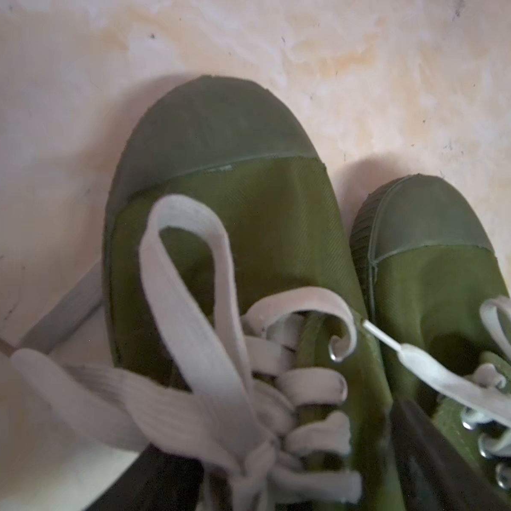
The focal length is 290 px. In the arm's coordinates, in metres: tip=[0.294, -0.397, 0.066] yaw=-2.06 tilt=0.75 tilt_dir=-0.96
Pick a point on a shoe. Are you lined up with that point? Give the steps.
Shoe: at (471, 409)
Spot straight below the gripper: (256, 379)
Error right in the image ≈ 0.073 m
Error up in the image ≈ -0.005 m
Image right, in the arm's axes = (cos(yaw), sin(yaw)) = (cos(-2.06), sin(-2.06)) = (-0.470, -0.883)
Image up, in the arm's axes = (-sin(yaw), cos(yaw)) = (0.883, -0.470)
Move = error right · image right + error up · image up = 0.073 · (-0.470, -0.883) + (-0.005) · (0.883, -0.470) = (-0.039, -0.062) m
Target = tip + move = (0.294, -0.397) + (-0.039, -0.062) = (0.255, -0.459) m
Distance to move = √((-0.039)² + (-0.062)²) = 0.073 m
Lined up (within 0.02 m)? 0.073 ≥ 0.02, so no
